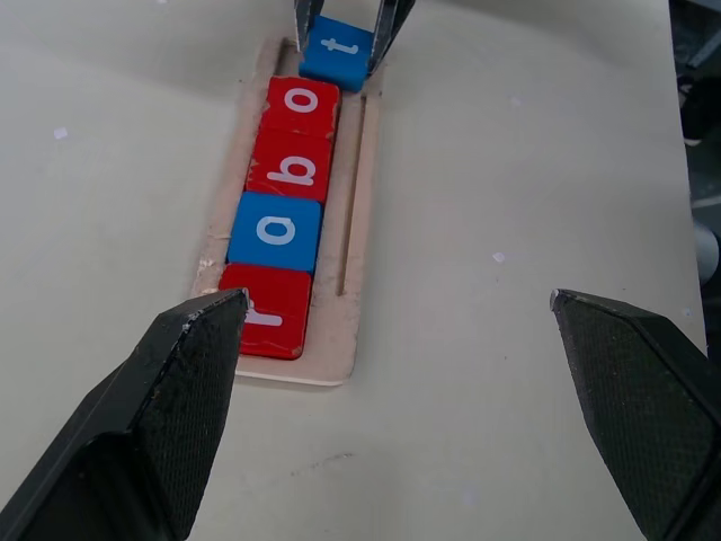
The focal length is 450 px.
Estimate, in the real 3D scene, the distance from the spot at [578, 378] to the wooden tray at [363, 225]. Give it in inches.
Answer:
3.9 inches
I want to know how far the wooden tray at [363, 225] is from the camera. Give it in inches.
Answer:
6.7 inches
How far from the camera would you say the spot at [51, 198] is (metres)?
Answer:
0.161 metres
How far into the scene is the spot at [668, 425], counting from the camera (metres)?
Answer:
0.065 metres
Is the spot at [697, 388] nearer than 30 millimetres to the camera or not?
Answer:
no
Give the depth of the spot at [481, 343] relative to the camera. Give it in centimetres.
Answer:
16.2 centimetres
